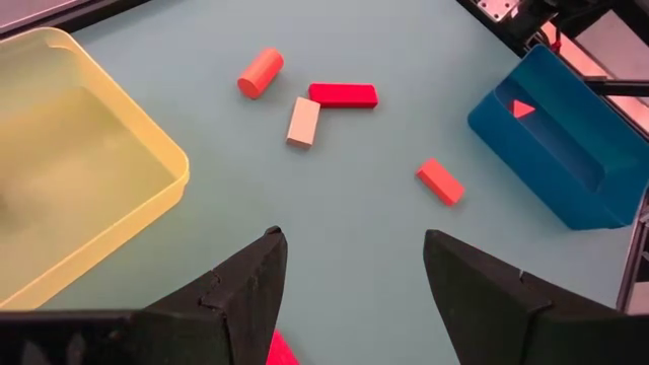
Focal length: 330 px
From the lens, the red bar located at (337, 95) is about 41.8 centimetres away.
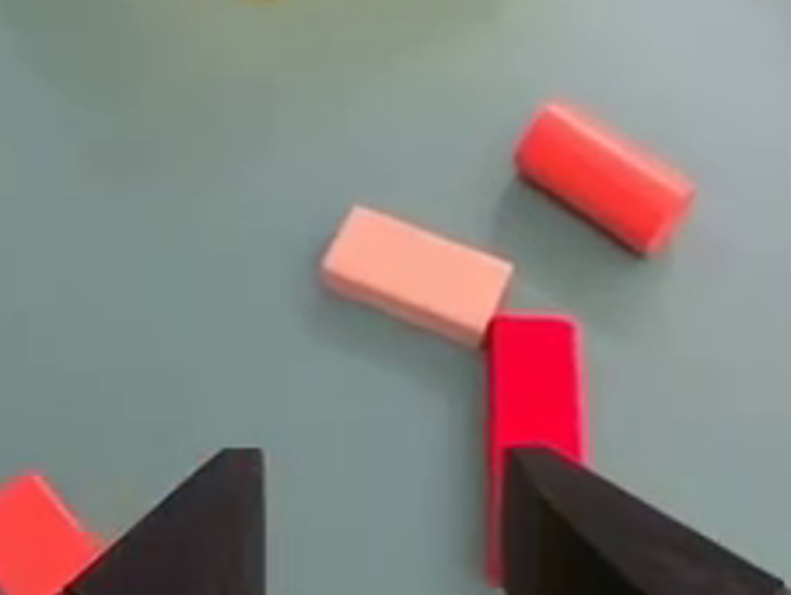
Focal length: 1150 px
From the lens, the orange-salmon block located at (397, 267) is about 40.0 centimetres away.
